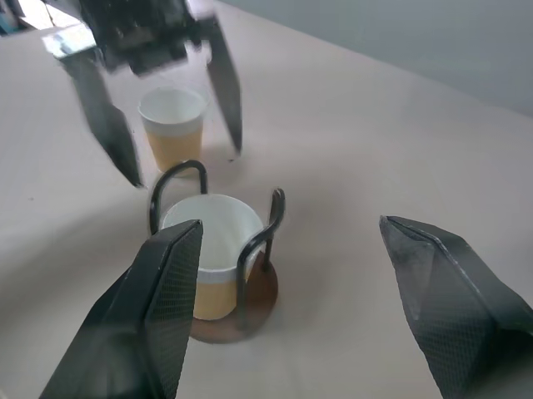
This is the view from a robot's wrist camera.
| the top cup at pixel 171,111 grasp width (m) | 0.065 |
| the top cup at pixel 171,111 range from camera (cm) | 37.4 |
